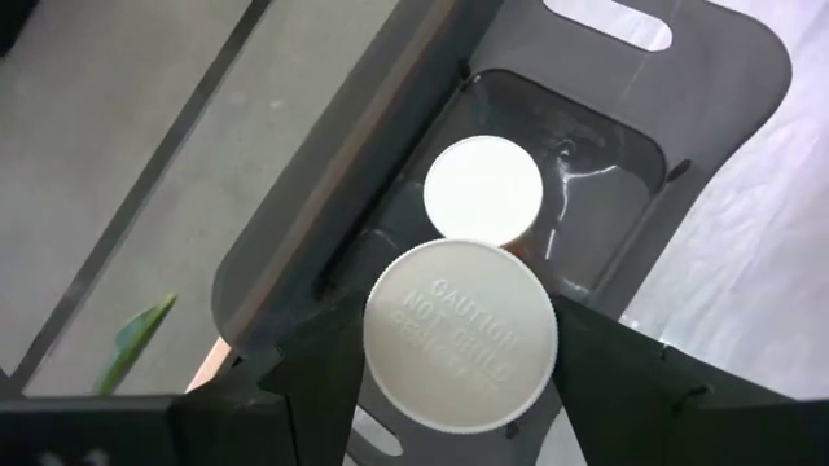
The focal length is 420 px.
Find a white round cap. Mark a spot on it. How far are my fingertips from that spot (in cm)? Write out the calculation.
Where the fingertips would meet: at (457, 310), depth ≈ 11.0 cm
White round cap: at (459, 328), depth ≈ 9.8 cm
Ahead = object depth - fingertip depth = 9.8 - 11.0 = -1.2 cm
Right of the fingertips ≈ -0.1 cm
Down from the fingertips ≈ 0.2 cm
Straight-line distance = √(ahead² + right² + down²) = √((-1.2)² + (-0.1)² + 0.2²) = 1.2 cm
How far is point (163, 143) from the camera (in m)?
1.439
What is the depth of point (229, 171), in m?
1.349
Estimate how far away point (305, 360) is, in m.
0.068
